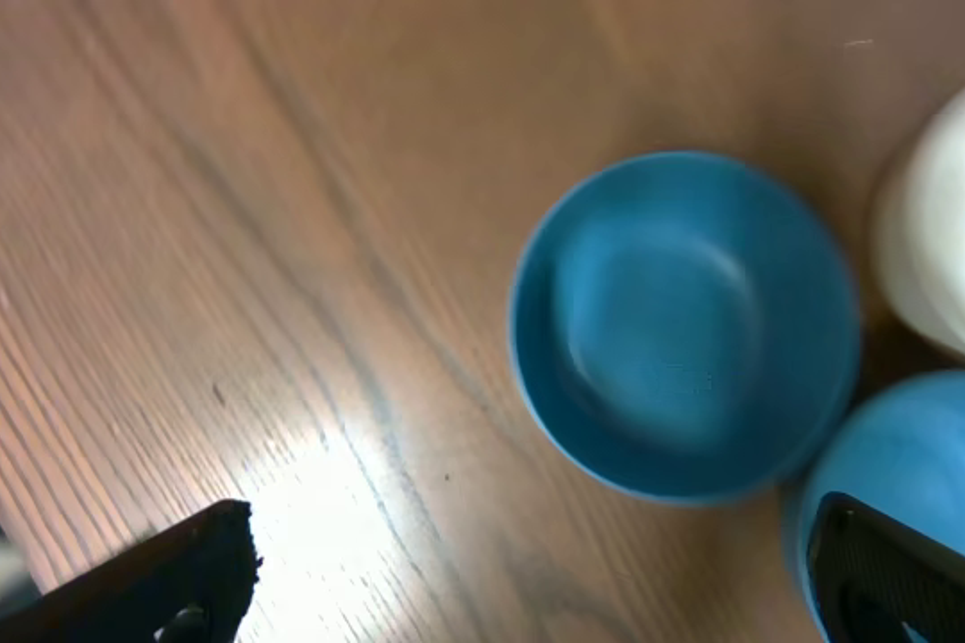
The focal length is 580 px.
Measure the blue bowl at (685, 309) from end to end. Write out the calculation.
Physical span ≈ 17.1 cm
Endpoints: (684, 152), (684, 502)
Span in pixels = 502 - 152 = 350 px
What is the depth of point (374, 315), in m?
0.333
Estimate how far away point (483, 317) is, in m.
0.335
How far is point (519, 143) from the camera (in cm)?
34.2
